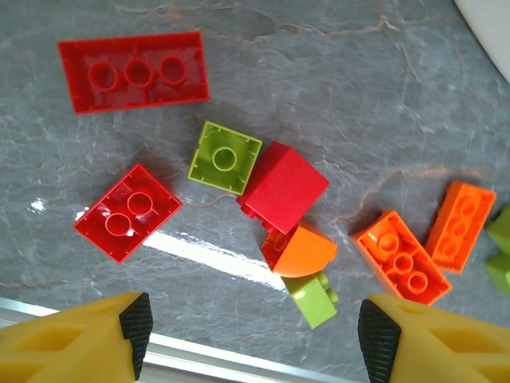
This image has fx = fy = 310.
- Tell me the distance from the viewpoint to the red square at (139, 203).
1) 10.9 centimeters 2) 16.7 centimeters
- 2
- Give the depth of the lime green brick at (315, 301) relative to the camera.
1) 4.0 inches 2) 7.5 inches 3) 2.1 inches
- 2
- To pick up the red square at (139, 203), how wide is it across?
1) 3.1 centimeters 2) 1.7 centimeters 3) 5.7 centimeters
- 1
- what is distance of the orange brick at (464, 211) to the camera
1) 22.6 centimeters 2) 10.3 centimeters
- 1
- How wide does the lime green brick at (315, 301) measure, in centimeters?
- 2.1 centimeters
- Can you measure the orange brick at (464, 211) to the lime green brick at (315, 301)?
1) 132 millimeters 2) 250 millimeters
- 1
